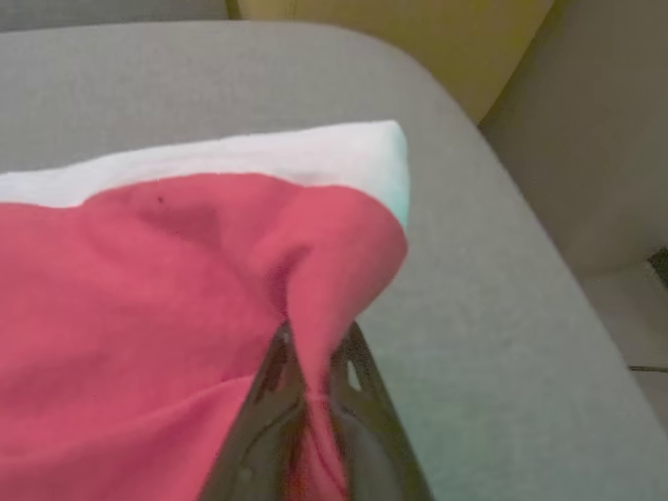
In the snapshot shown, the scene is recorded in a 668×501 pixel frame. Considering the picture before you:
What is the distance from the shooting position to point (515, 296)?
0.656ft

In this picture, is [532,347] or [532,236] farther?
[532,236]

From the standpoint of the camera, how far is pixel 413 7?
0.424 m

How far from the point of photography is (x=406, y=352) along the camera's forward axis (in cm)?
17.3

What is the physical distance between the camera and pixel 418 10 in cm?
42.8

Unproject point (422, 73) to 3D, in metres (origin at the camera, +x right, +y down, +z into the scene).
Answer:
(0.055, -0.110, 0.305)

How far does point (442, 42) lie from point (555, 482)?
41.3 centimetres

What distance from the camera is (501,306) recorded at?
19.6 cm

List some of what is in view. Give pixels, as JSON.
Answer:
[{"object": "folded garment", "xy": [18, 343]}]

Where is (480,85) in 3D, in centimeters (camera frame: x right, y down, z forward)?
(15.8, -17.7, 52.9)

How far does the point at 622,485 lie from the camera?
15.8 centimetres

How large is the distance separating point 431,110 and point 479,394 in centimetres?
17.0

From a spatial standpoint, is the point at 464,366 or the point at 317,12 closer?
the point at 464,366

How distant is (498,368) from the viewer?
0.177 metres

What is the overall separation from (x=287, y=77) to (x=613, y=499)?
0.812 feet

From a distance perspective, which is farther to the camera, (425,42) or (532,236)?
(425,42)

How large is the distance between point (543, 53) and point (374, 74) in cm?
35.5

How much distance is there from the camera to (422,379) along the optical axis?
0.168 metres
